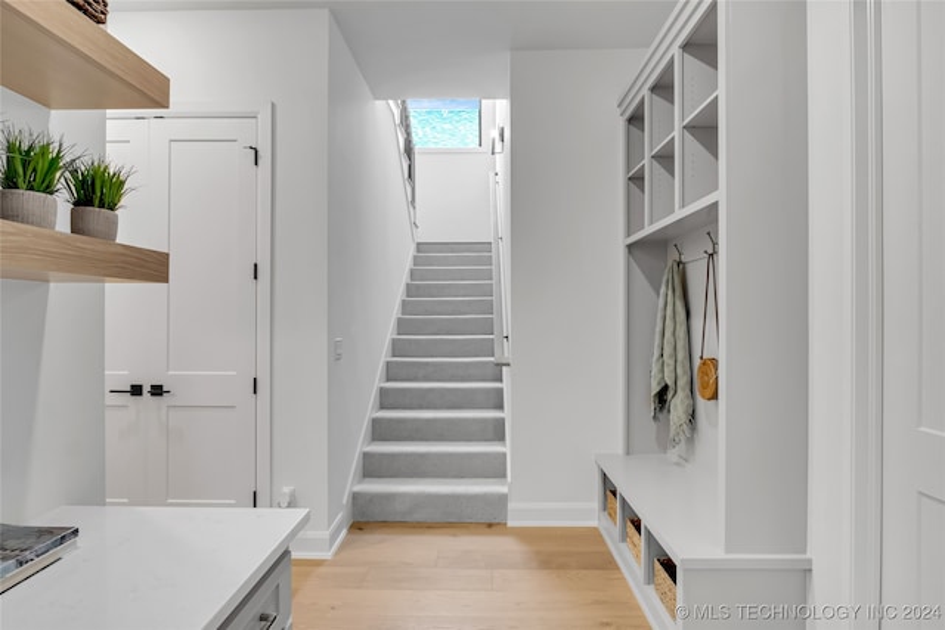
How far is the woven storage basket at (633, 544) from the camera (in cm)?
273.2
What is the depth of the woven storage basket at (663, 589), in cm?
225.8
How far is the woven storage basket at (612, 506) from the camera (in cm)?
318.0
